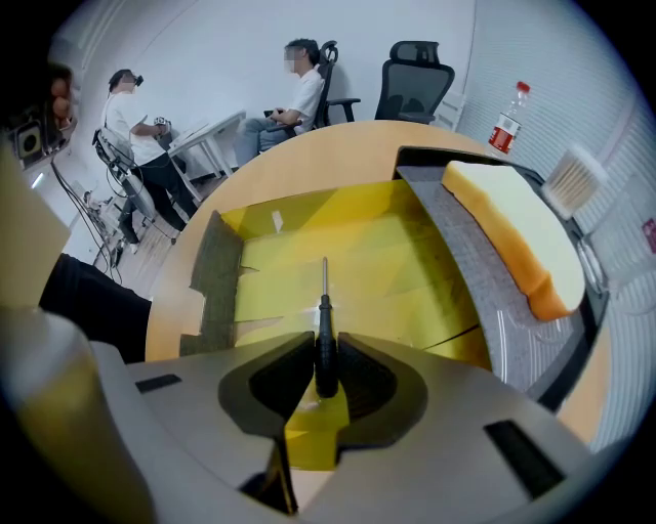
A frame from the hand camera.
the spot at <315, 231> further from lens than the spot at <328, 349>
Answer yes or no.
Yes.

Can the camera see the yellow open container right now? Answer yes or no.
Yes.

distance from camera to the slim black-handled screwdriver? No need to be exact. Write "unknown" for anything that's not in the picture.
0.11 meters.

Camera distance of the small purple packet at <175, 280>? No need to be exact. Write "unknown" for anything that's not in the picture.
unknown

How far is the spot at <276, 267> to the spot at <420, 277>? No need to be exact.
0.14 meters.

